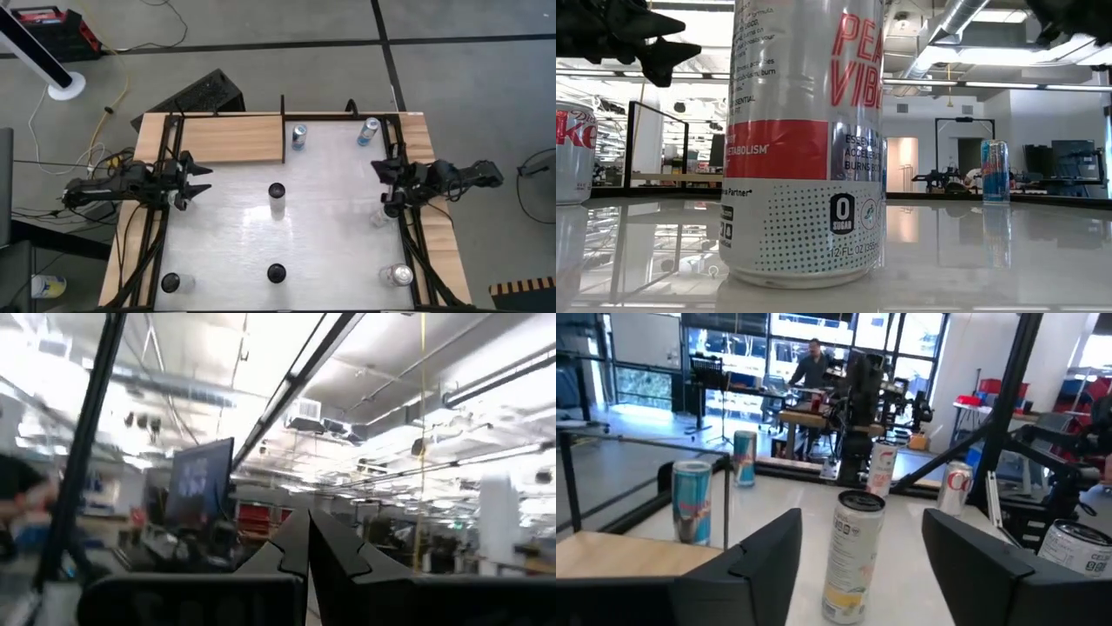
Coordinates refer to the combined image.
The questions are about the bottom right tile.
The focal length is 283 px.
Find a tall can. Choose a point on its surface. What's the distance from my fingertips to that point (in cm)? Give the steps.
Where the fingertips would meet: pixel (862, 521), depth ≈ 11.0 cm
Tall can: pixel (852, 556), depth ≈ 30.9 cm
Forward = object depth - fingertip depth = 30.9 - 11.0 = 19.9 cm
Right of the fingertips ≈ 0.8 cm
Down from the fingertips ≈ 7.4 cm
Total distance = √(forward² + right² + down²) = √(19.9² + 0.8² + 7.4²) = 21.2 cm
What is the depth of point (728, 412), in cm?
429.5
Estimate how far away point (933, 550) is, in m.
0.10
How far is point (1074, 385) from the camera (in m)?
4.24
